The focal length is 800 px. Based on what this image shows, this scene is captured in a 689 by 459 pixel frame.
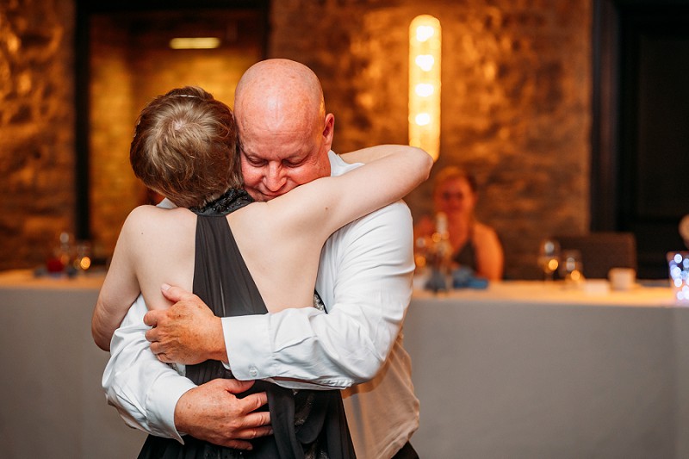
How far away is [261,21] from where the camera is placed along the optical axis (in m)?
6.20

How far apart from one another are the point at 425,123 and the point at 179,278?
384 centimetres

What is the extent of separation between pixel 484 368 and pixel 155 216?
2193 mm

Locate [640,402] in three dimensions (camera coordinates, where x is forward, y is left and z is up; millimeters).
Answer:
(3248, -1208, -707)

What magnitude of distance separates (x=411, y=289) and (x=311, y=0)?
15.9ft

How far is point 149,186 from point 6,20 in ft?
17.0

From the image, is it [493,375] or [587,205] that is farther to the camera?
[587,205]

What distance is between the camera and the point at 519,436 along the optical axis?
132 inches

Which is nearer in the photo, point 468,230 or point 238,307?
point 238,307

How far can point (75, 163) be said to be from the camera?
21.1 ft

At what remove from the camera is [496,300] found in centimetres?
343

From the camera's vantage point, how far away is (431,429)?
3422 mm

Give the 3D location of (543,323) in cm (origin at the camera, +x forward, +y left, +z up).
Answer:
(336, -84, -40)

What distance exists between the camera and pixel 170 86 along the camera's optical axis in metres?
6.91

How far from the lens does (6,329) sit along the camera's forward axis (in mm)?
3729

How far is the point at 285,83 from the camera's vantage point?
1.52m

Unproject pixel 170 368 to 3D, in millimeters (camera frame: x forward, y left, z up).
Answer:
(1576, 346, -275)

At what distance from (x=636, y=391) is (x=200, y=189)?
7.87 ft

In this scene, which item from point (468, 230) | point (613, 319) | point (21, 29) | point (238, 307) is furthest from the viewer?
point (21, 29)

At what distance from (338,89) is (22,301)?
3064mm

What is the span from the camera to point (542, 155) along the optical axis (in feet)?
19.2

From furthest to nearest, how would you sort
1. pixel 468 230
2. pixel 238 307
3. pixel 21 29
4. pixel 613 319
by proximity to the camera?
1. pixel 21 29
2. pixel 468 230
3. pixel 613 319
4. pixel 238 307

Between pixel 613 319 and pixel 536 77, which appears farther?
pixel 536 77
